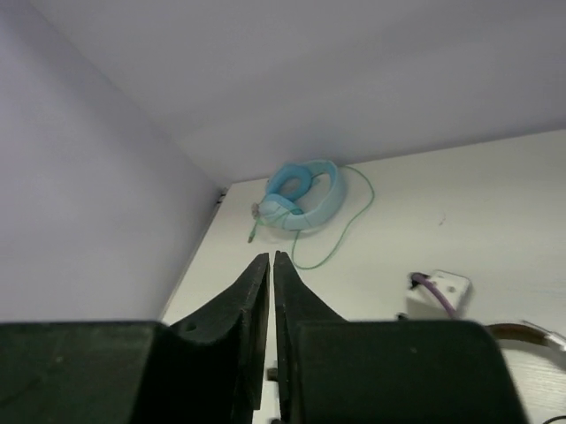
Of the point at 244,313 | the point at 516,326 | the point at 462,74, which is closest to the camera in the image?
the point at 244,313

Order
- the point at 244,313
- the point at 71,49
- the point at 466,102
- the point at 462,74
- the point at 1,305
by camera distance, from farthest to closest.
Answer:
the point at 71,49, the point at 1,305, the point at 466,102, the point at 462,74, the point at 244,313

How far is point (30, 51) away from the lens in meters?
0.748

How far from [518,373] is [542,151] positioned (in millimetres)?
379

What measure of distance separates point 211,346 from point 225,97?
2.723 ft

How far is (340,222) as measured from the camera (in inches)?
29.63

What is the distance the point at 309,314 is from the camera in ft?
0.266

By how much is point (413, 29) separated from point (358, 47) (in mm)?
94

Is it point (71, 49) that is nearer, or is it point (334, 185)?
point (334, 185)

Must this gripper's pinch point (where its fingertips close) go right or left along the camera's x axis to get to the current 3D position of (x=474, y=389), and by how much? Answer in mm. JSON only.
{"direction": "right", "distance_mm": 21}

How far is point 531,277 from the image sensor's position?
19.17 inches

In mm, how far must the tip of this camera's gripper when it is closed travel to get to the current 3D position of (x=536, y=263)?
506

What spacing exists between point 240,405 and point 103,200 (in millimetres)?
902

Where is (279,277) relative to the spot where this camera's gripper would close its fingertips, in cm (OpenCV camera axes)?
(0.3, 0.1, -3.9)

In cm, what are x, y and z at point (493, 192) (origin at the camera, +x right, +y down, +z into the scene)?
(36.1, -3.9, 60.0)

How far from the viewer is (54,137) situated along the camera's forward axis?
2.544 ft

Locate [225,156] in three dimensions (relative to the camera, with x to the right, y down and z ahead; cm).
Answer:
(-17.0, -16.5, 99.8)

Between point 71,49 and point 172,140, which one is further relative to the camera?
point 172,140

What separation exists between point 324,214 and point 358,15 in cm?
37.1

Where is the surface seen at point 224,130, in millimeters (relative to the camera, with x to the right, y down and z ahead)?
(-157, -218, 905)

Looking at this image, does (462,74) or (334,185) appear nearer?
(462,74)

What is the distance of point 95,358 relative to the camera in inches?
1.23

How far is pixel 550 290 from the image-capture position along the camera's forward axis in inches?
18.36

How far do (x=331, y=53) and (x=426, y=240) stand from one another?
0.379 meters

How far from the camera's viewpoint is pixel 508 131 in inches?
25.26

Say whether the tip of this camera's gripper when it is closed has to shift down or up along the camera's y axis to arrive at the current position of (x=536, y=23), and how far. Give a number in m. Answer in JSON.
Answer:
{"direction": "up", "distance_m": 0.292}

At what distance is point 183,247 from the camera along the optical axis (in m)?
1.027
